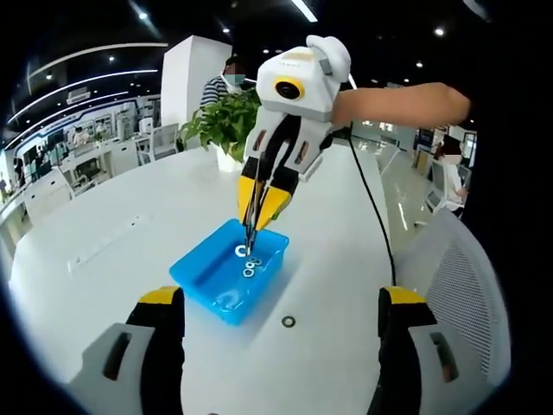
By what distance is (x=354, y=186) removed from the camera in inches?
26.72

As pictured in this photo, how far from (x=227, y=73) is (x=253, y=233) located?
1.557 m

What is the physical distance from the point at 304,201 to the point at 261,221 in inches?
14.71

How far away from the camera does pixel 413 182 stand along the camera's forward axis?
126.79 inches

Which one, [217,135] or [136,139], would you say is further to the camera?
[136,139]

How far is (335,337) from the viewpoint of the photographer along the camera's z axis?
7.75 inches

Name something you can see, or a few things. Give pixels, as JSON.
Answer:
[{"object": "washer", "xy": [240, 252]}]

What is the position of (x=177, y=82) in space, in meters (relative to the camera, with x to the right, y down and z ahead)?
(-1.795, -2.204, 2.262)

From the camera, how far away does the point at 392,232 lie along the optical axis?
5.741ft

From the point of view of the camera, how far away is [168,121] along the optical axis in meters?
2.710

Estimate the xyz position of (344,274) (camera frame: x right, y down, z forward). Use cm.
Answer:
(11.7, 12.1, 30.2)

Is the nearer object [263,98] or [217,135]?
[263,98]

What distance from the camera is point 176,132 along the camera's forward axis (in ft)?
7.000

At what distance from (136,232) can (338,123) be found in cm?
48.0

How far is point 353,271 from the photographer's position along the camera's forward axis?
1.016 ft

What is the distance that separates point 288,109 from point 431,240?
33.6cm

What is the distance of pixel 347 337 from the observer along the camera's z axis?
0.195m

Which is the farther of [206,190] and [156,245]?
[206,190]
